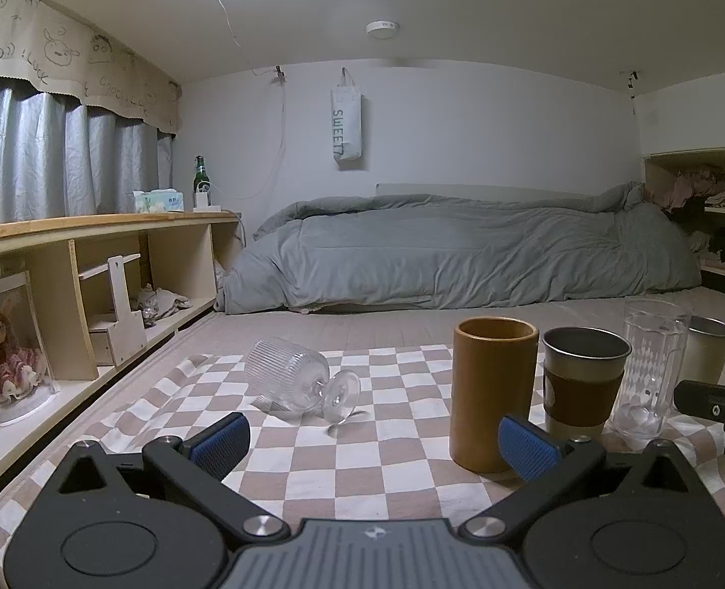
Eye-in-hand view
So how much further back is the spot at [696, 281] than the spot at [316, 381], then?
In this image, the spot at [696, 281] is behind the spot at [316, 381] by roughly 770 millimetres.
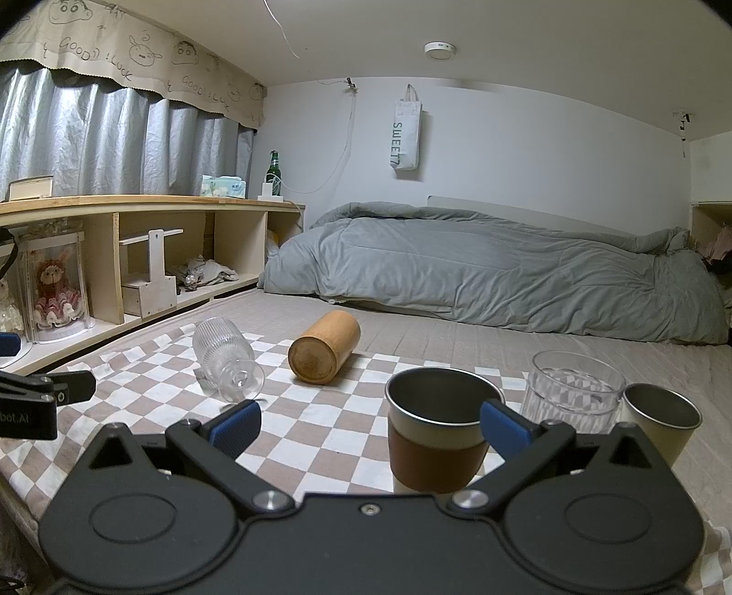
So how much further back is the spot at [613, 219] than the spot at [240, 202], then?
In this image, the spot at [613, 219] is behind the spot at [240, 202] by roughly 211 millimetres.
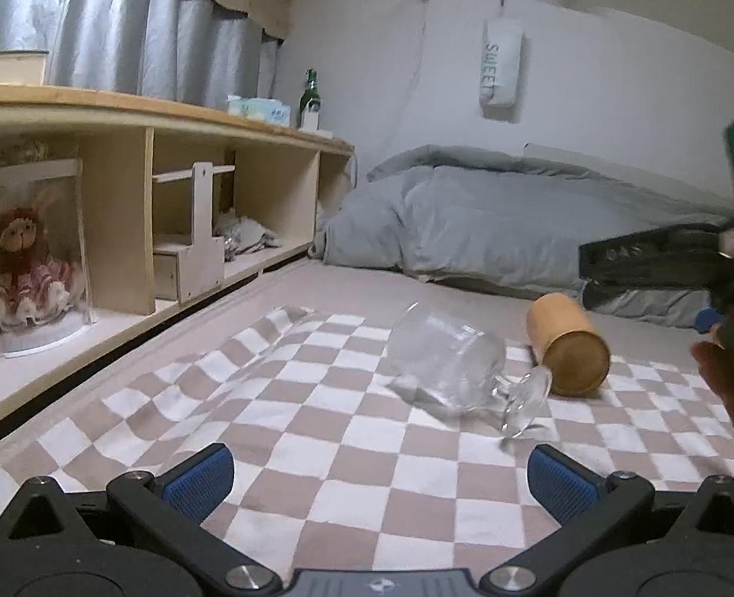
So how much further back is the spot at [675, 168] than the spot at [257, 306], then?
In this image, the spot at [675, 168] is behind the spot at [257, 306] by roughly 577 millimetres.
